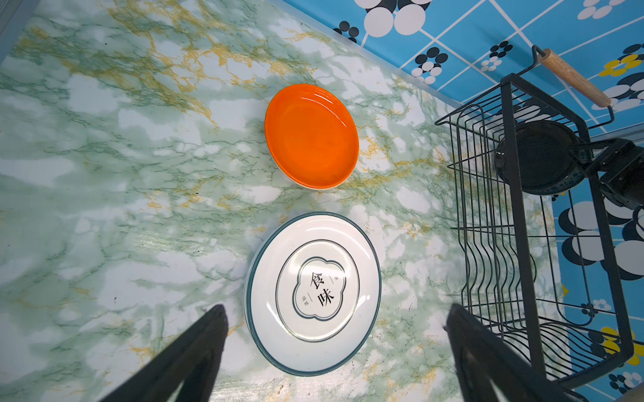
Input: What's the camera's distance to the cream plate at (312, 292)?
1: 293 millimeters
2: 137 millimeters
Output: 1
Input: how far forward must the claw go to be level with the orange plate at (309, 126)
1: 564 millimeters
2: 297 millimeters
Output: 2
Input: Report the horizontal and vertical correction that brings the gripper in line with the orange plate at (309, 126).
1: 36 millimeters to the right / 10 millimeters up
2: 36 millimeters to the left / 10 millimeters up
Output: 2
Input: Must the jaws be moved left so they line up with the cream plate at (312, 292)?
1: No
2: Yes
Output: 2
